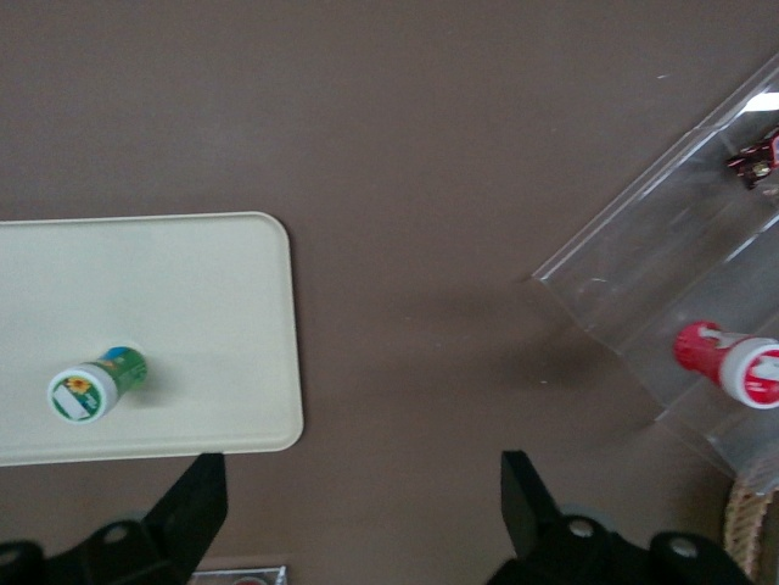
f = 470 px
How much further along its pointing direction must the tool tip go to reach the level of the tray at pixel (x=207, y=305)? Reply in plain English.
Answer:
Moving straight along its axis, the tool tip reaches the level of the tray at pixel (x=207, y=305) after 0.353 meters.
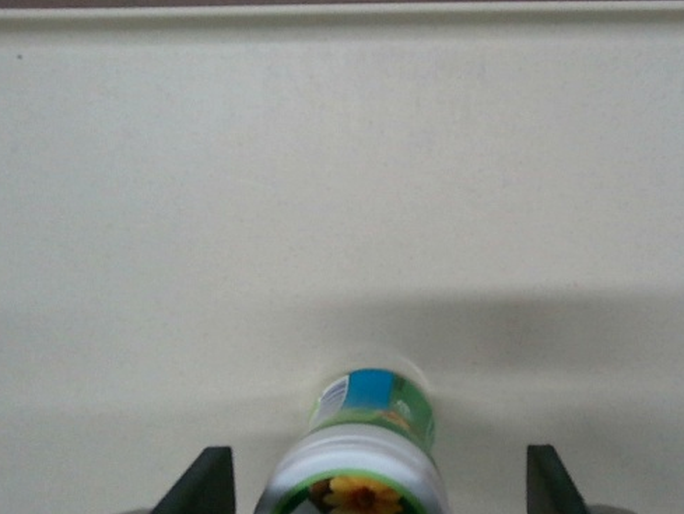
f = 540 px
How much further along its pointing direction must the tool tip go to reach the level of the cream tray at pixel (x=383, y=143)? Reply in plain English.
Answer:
Moving straight along its axis, the tool tip reaches the level of the cream tray at pixel (x=383, y=143) after 0.074 meters.
